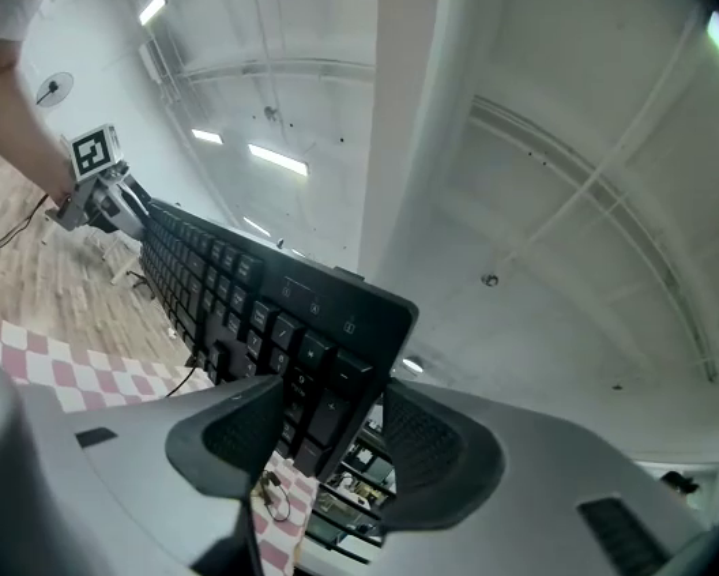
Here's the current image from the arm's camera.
Q: Determine whether the point at (184, 158) is located at a distance greater than 2.6 m from the camera.
A: yes
Q: Pick the farther one: the point at (219, 140) or the point at (221, 185).
A: the point at (221, 185)
Q: closer one? the point at (339, 219) / the point at (440, 215)
A: the point at (440, 215)
